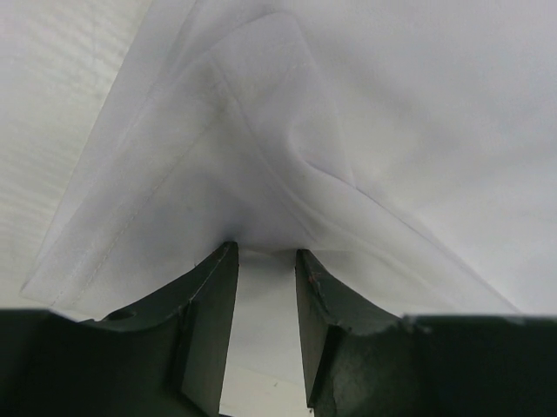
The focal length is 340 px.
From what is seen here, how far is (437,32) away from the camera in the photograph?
0.376 ft

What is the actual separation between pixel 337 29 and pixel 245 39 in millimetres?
30

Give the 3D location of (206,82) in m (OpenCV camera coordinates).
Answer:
(-0.023, -0.042, 0.110)

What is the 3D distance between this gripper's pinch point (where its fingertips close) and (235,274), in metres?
0.017

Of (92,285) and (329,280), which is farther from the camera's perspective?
(92,285)

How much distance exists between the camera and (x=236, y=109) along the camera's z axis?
11.4cm

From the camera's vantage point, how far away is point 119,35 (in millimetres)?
103

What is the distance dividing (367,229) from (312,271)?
0.171 ft

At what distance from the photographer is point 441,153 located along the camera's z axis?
0.140 metres

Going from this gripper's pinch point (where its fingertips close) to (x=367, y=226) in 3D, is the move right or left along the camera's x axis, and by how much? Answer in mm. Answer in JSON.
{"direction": "right", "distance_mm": 45}

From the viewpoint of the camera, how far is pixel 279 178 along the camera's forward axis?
13.1cm

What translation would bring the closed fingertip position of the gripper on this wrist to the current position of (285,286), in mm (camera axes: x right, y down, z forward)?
(9, 19, 20)

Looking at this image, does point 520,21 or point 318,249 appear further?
point 318,249

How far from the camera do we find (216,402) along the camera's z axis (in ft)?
0.340

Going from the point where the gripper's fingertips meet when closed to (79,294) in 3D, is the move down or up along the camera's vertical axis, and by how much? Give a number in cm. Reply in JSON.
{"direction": "down", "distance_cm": 2.0}

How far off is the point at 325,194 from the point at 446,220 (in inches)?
2.54

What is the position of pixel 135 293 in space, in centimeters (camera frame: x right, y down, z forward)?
(-6.6, 3.8, 15.9)

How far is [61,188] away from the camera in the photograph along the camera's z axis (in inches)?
4.94

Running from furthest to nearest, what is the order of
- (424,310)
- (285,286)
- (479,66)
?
(424,310), (285,286), (479,66)

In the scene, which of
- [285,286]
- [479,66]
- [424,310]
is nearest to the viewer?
[479,66]

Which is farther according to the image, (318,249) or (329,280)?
(318,249)

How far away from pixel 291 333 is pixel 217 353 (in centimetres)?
9.1

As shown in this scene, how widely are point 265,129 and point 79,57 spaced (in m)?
0.062

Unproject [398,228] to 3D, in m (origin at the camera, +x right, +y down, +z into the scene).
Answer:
(0.055, 0.007, 0.155)

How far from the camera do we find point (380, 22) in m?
0.111

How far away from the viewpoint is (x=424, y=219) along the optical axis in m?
0.156
